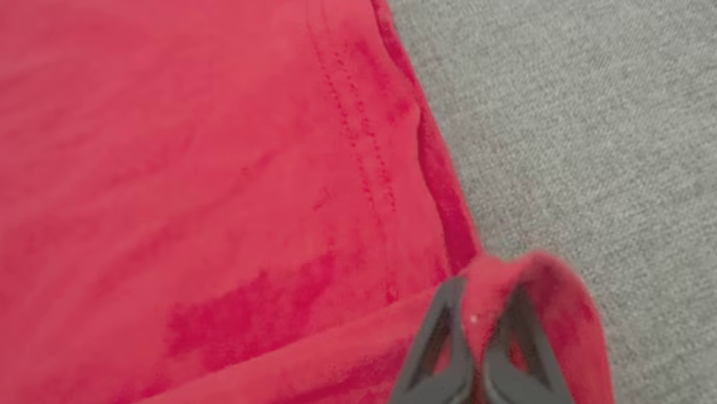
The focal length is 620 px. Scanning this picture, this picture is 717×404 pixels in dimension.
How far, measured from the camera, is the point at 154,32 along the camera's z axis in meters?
0.202

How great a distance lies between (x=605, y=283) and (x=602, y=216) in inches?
0.60

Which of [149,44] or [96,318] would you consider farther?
[149,44]

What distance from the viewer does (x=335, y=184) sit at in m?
0.144

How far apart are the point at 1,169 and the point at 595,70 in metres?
0.151

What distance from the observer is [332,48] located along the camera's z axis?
0.171m

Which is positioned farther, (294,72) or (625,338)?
(294,72)

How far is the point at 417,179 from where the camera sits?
134 mm

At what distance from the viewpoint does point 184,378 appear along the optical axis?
12.7cm

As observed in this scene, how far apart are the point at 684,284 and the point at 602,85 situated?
0.176 feet

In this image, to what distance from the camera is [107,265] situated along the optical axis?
0.149 metres

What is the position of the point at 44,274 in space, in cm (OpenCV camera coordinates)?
(-6.8, 1.7, 15.4)

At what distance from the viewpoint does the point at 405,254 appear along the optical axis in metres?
0.126

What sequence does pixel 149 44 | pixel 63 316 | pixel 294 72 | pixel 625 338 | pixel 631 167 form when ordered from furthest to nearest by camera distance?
pixel 149 44
pixel 294 72
pixel 63 316
pixel 631 167
pixel 625 338

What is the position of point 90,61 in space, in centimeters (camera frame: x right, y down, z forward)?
(-7.4, -3.9, 20.2)

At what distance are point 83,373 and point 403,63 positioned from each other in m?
0.097

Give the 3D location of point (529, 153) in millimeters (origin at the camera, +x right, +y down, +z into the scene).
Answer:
(37, -11, 132)

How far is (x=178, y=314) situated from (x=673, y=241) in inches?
3.98

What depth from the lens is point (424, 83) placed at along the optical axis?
154mm

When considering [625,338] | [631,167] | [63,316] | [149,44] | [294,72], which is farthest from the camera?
[149,44]

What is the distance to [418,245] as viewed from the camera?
4.91 inches
